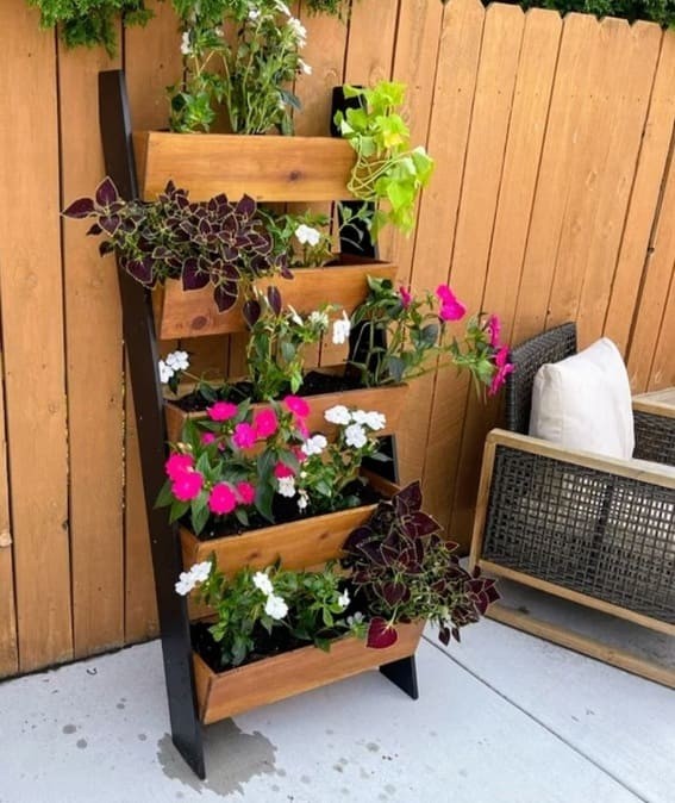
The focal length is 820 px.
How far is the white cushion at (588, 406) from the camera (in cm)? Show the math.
Endpoints: (604, 337), (604, 456)
Physical size ≈ 33.2 cm
Apparent size = 456 - 337 = 119 px
Distance = focal length × physical size / apparent size = 820 × 33.2 / 119 = 228.8 cm
